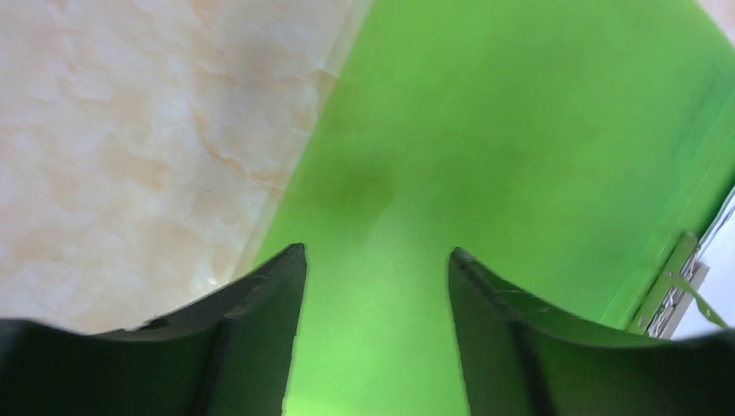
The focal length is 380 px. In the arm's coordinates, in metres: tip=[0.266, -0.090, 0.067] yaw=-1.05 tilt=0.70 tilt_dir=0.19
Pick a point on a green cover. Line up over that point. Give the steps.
Green cover: pixel (522, 140)
Spot straight below the gripper: (347, 224)
Error right in the picture ~ 0.101 m
Error up in the picture ~ 0.043 m
Picture right, in the arm's axes = (cos(yaw), sin(yaw)) = (cos(-1.05), sin(-1.05)) = (0.498, -0.867)
Picture up, in the arm's axes = (-sin(yaw), cos(yaw)) = (0.867, 0.498)
Move = error right * picture right + error up * picture up = 0.101 * (0.498, -0.867) + 0.043 * (0.867, 0.498) = (0.088, -0.066) m
Goal = tip + move = (0.266, -0.090) + (0.088, -0.066) = (0.354, -0.156) m
Length of the move = sqrt(0.088**2 + (-0.066)**2) = 0.110 m
Already lined up (within 0.02 m)? 0.110 >= 0.02, so no
